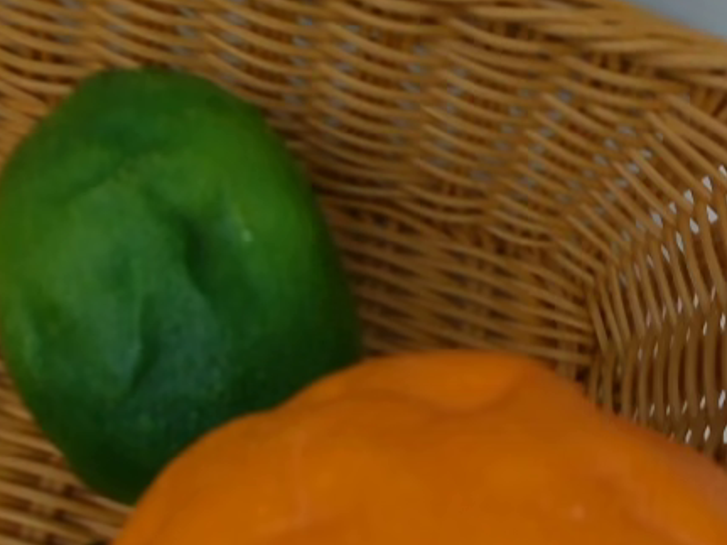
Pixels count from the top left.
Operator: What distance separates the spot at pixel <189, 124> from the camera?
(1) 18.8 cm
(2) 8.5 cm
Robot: (1) 18.8 cm
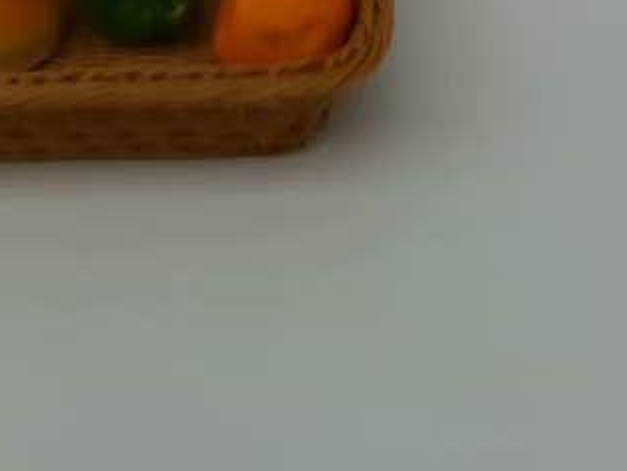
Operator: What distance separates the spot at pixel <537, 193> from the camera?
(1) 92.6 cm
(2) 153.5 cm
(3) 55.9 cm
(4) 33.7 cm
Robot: (3) 55.9 cm
